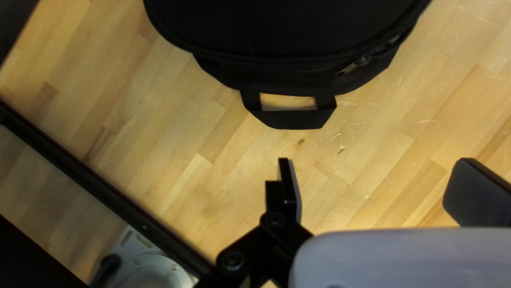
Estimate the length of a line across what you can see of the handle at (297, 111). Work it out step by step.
True span: about 11.2 cm
Endpoints: (246, 108), (331, 114)
Span in the image = sqrt((331 - 246)^2 + (114 - 108)^2) = 85 px
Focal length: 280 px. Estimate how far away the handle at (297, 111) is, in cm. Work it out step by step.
Distance = focal length * true span / span in the image = 280 * 11.2 / 85 = 36.9 cm
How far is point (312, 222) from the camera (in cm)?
38.1
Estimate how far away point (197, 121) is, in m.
0.393
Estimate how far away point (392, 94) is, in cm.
35.8
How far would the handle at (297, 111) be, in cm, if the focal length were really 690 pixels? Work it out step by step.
Distance = focal length * true span / span in the image = 690 * 11.2 / 85 = 90.9 cm
